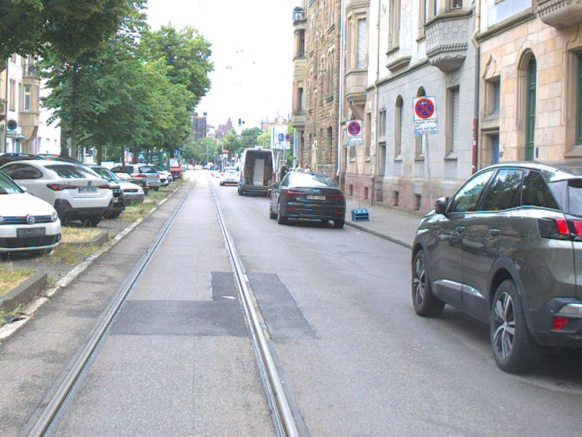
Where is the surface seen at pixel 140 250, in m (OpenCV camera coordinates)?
(-2.65, 0.55, 16.35)

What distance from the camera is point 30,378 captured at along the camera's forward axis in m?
6.52

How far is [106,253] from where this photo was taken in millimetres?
15342

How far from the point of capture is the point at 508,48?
21.7 meters

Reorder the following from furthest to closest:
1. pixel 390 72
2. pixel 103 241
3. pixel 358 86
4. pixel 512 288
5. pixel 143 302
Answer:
1. pixel 358 86
2. pixel 390 72
3. pixel 103 241
4. pixel 143 302
5. pixel 512 288

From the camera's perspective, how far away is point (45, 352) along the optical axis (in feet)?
24.3

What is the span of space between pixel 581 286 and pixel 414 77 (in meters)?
24.8

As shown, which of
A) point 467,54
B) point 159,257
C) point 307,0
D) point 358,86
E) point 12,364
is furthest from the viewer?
point 307,0

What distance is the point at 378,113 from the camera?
123ft

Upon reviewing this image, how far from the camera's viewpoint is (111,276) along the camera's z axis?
12.4 metres

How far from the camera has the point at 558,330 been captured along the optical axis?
6.92m

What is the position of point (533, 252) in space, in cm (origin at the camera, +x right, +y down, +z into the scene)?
(179, 23, 711)

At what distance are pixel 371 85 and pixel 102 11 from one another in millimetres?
21714

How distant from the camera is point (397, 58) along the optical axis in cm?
3274

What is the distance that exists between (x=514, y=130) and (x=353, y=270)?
8461mm

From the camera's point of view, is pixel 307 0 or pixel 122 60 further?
pixel 307 0

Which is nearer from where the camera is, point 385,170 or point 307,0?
point 385,170

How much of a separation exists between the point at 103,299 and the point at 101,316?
3.78 ft

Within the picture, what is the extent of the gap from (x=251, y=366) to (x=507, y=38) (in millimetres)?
16318

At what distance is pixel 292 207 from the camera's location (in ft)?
83.8

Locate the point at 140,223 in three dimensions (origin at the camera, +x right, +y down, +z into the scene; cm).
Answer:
(-381, 13, 2342)

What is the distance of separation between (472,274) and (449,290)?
746mm

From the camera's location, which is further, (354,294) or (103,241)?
(103,241)
